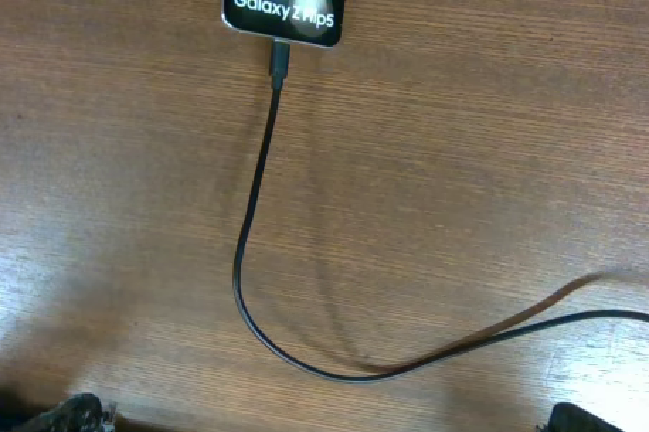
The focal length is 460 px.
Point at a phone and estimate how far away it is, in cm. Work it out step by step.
Location: (291, 20)
Edges: (226, 24), (342, 24)
Apparent size = 342 − 226 = 116 px
True size ≈ 6.7 cm
Depth = focal length × true size ÷ apparent size = 460 × 6.7 ÷ 116 = 26.6 cm
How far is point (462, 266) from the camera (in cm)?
29.1
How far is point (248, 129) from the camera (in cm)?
29.2
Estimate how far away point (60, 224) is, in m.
0.318
